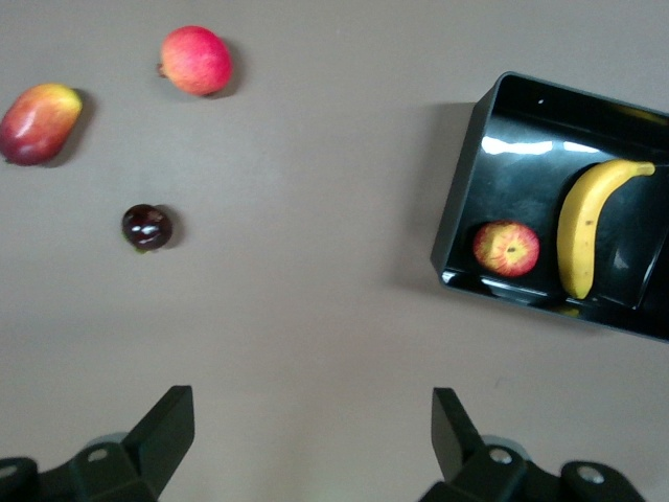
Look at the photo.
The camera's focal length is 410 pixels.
Which half of the photo could you skip when looking for the banana, left or right?
A) right
B) left
-> B
Turning the picture 90 degrees clockwise into portrait, which half would hold the apple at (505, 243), the bottom or top?
A) top
B) bottom
-> B
Which side of the frame, left or right, is free of the apple?
A) right
B) left
-> B
